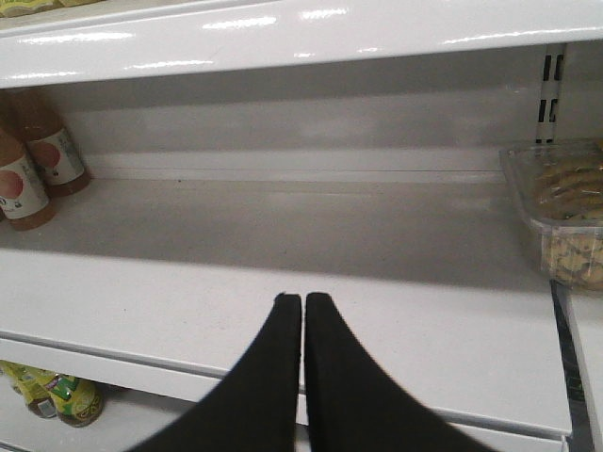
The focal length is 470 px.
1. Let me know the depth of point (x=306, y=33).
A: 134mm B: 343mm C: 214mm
C
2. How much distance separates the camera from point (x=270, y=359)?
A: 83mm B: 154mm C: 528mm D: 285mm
A
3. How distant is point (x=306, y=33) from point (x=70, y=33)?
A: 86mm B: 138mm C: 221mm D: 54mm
B
